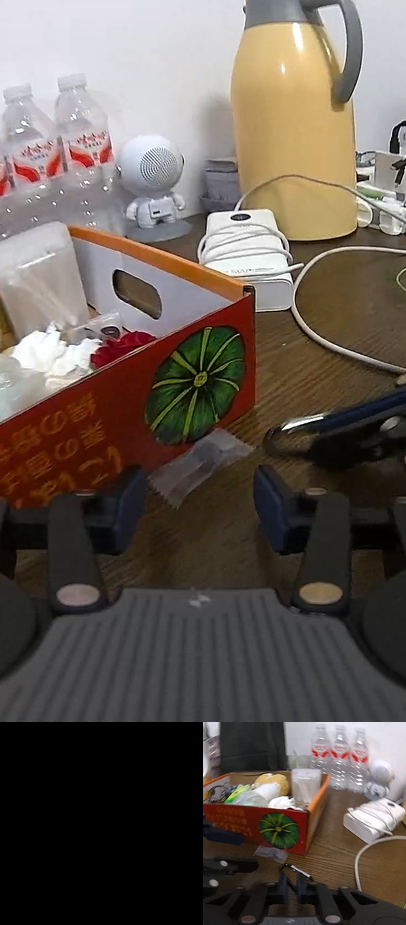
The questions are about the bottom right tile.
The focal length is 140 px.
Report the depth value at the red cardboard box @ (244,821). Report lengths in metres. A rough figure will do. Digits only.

0.19

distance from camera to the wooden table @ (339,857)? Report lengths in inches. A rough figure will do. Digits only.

8

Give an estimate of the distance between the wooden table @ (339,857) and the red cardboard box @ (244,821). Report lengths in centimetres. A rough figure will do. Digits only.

15

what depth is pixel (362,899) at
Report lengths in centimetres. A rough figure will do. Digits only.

7

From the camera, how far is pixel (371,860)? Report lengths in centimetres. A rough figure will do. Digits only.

20

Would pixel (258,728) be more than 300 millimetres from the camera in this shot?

yep

